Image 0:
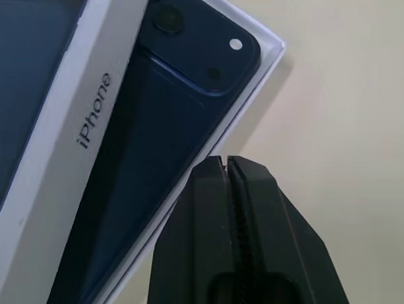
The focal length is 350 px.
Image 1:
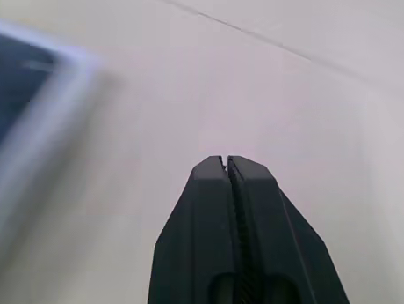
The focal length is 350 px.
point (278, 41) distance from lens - 0.265 meters
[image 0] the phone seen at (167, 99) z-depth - 0.137 meters
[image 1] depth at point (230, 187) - 0.077 meters
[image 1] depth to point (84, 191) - 0.159 meters
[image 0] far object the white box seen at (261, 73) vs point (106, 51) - the white box seen at (261, 73)
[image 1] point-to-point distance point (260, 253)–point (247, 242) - 0.005 meters
